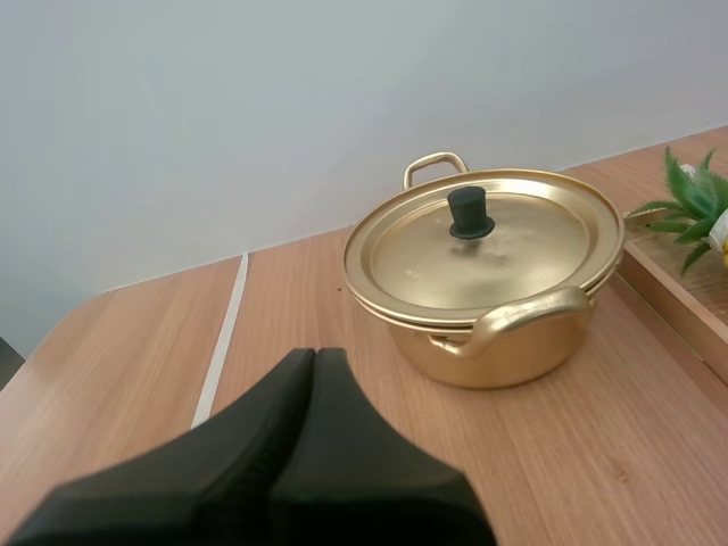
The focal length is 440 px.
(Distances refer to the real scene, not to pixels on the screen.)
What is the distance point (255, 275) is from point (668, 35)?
459 millimetres

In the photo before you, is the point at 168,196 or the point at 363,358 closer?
the point at 363,358

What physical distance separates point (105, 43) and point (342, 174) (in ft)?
0.768

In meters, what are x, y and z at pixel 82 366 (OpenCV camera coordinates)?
(-0.263, 0.086, 0.398)

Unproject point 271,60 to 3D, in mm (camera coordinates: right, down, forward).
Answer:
(-90, -188, 391)

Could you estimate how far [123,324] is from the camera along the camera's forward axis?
44.2 cm

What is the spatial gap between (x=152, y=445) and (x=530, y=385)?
250 mm

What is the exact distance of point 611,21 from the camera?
399 millimetres

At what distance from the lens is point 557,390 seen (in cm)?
25.5

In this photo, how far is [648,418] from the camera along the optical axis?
0.746 ft

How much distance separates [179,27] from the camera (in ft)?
1.213

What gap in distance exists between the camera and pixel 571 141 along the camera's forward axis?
1.509 feet

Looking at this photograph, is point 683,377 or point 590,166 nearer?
point 683,377

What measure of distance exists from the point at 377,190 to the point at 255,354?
8.57 inches

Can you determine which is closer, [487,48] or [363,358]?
[363,358]

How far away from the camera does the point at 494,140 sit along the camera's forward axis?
453 mm

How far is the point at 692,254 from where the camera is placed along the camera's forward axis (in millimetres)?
299

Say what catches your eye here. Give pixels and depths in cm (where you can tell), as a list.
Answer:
- shiny gold metal pot (501, 346)
- smooth lid (523, 245): 25.3 cm
- dull black knob (471, 213): 26.2 cm
